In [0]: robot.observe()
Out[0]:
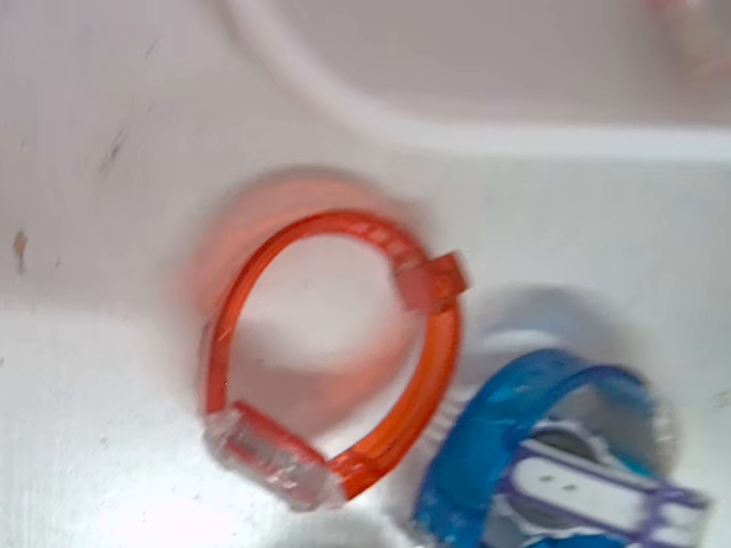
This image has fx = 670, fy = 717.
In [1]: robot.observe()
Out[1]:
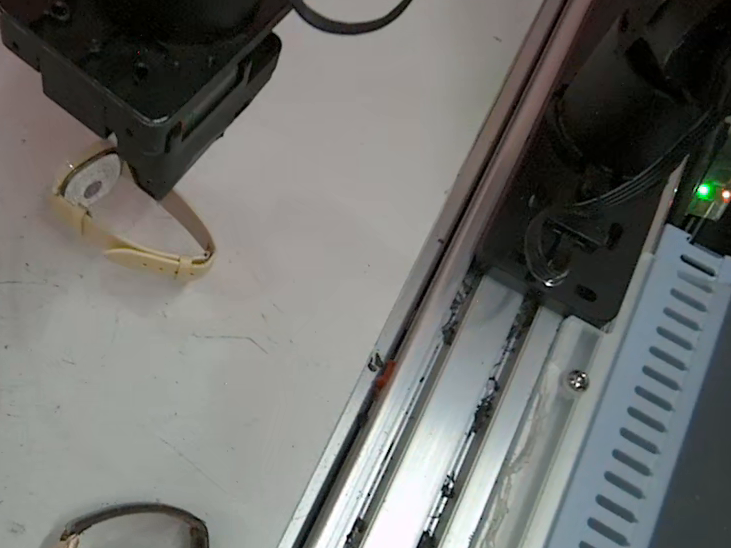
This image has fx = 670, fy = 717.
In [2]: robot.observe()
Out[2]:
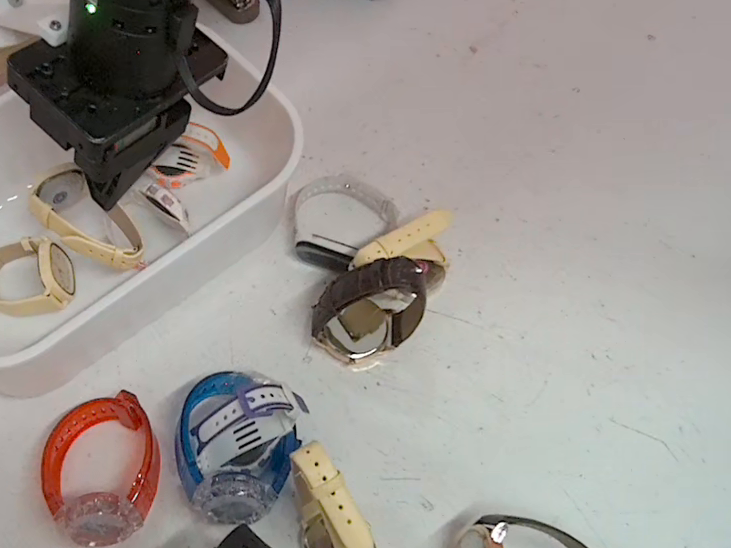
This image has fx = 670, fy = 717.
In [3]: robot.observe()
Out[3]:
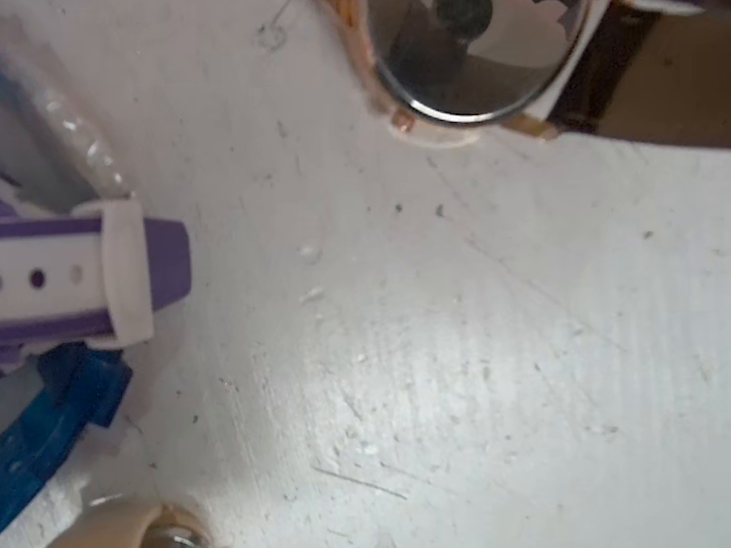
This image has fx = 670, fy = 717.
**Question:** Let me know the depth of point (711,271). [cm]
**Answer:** 15.3

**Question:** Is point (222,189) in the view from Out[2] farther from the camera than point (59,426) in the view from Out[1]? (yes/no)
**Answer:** Yes

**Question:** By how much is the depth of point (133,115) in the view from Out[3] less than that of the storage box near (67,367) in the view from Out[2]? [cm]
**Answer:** 23.5

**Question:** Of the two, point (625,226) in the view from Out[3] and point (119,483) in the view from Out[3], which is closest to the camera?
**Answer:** point (119,483) in the view from Out[3]

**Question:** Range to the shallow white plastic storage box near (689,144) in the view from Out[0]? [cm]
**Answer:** 22.2

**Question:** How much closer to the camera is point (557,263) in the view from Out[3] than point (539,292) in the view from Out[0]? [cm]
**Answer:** 7.1

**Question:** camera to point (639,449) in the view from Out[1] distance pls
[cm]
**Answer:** 33.4

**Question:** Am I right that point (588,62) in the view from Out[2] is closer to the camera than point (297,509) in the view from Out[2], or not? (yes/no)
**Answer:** No

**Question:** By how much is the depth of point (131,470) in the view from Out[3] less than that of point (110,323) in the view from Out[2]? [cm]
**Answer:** 22.1

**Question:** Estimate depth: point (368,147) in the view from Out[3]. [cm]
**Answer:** 12.9

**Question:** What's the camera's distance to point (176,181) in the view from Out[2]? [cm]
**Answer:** 44.5

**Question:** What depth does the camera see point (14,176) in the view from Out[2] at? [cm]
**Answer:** 42.4

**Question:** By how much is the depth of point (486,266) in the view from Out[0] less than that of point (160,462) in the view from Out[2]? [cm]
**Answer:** 13.1

